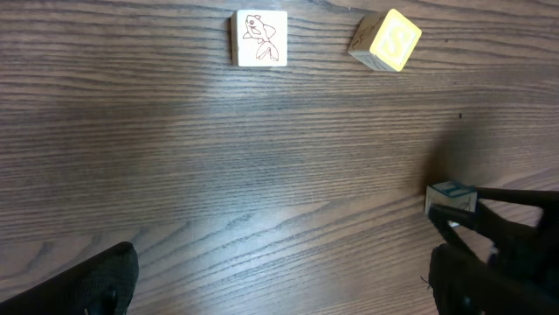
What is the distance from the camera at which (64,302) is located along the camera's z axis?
0.064 meters

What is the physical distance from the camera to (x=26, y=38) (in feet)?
0.515

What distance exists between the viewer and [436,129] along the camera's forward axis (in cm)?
25.2

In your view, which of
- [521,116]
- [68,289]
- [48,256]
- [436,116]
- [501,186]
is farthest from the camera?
[501,186]

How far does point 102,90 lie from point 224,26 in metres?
0.086

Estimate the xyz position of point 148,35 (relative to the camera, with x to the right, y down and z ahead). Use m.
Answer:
(-0.081, -0.075, 0.172)

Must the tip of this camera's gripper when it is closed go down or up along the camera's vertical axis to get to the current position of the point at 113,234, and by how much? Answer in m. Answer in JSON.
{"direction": "down", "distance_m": 0.021}

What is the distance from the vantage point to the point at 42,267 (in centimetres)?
19.8

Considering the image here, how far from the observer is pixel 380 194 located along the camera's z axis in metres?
0.259

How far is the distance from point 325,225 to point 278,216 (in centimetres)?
4.6

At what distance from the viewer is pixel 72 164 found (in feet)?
0.601

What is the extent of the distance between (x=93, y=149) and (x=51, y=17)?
78mm

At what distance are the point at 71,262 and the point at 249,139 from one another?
0.156 m

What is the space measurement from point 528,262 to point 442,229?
0.070 meters

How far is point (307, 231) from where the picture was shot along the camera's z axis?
0.250 meters

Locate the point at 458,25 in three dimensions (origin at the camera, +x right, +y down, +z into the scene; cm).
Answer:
(14.3, -10.6, 22.6)

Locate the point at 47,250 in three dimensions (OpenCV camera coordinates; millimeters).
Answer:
(-163, 64, 196)

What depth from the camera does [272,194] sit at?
229mm

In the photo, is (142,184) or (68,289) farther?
(142,184)

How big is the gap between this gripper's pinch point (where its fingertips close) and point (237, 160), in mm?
125

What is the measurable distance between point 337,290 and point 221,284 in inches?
4.63

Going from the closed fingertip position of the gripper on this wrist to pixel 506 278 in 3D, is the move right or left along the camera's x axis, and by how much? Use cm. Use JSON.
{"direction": "right", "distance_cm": 5.6}

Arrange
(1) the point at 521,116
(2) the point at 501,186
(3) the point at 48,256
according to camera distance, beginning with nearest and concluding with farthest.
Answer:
1. (3) the point at 48,256
2. (1) the point at 521,116
3. (2) the point at 501,186

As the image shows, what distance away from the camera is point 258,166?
21.8 cm

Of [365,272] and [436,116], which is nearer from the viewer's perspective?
[436,116]

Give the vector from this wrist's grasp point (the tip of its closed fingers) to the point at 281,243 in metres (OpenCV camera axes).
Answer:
(0.002, 0.041, 0.152)

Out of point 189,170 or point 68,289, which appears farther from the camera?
point 189,170
